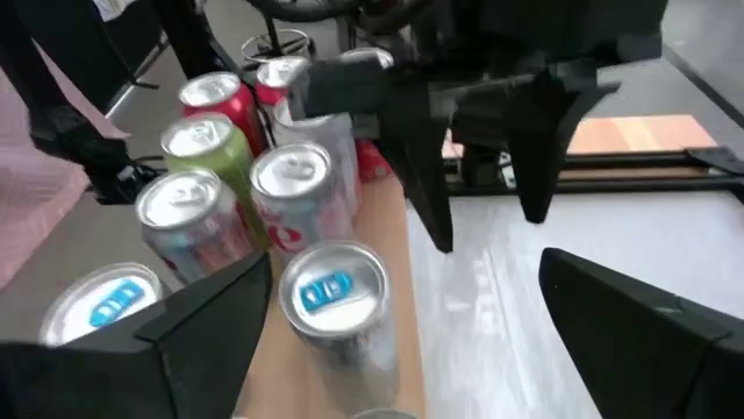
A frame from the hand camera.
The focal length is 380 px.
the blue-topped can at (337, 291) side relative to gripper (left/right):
Left
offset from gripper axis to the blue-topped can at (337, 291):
Left by 2.7 cm, then down by 4.4 cm
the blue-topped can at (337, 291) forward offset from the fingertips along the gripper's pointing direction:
5.8 cm
